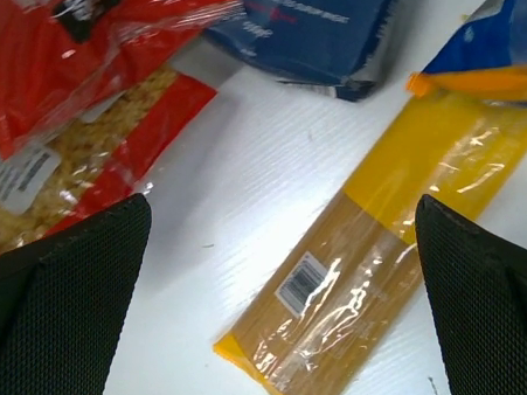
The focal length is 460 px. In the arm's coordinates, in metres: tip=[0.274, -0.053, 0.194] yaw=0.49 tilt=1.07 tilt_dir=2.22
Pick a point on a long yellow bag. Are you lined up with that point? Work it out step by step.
Long yellow bag: at (314, 324)
Going straight down, the gripper lands at: (357, 214)
Offset right in the picture ≈ -0.031 m
Offset up in the picture ≈ -0.071 m
Picture right, in the arm's axes = (cos(yaw), sin(yaw)) = (cos(0.49), sin(0.49)) = (0.882, 0.471)
Picture up, in the arm's axes = (-sin(yaw), cos(yaw)) = (-0.471, 0.882)
Move = offset right × picture right + offset up × picture up = -0.031 × (0.882, 0.471) + (-0.071) × (-0.471, 0.882) = (0.006, -0.077) m
Target = tip + move = (0.274, -0.053) + (0.006, -0.077) = (0.280, -0.130) m
Distance to move = √(0.006² + (-0.077)²) = 0.077 m
Lined up (within 0.02 m)? 0.077 ≥ 0.02, so no
